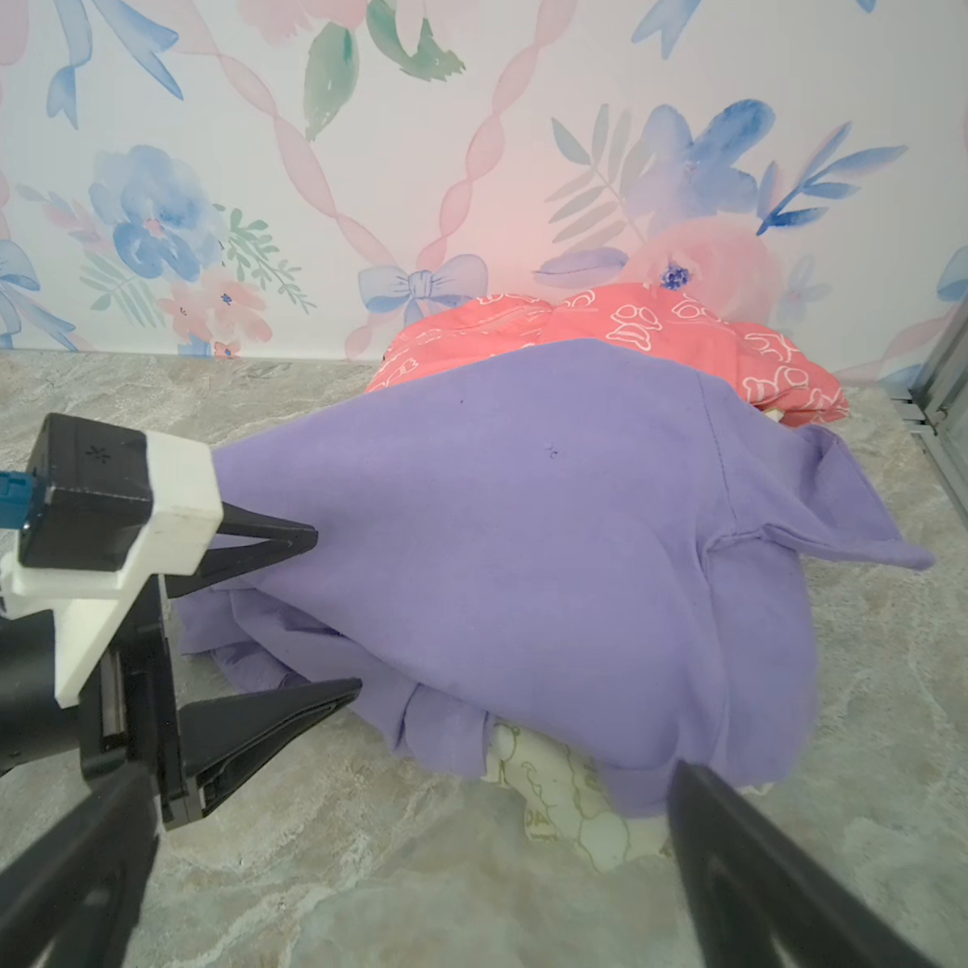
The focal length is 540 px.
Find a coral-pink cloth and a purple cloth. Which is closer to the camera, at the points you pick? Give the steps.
Coral-pink cloth: pixel (644, 317), depth ~ 40.5 cm
Purple cloth: pixel (564, 512), depth ~ 29.2 cm
Depths: 29.2 < 40.5
Closer: purple cloth
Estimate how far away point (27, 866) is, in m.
0.069
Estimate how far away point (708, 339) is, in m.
0.397
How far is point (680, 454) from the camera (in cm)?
30.6
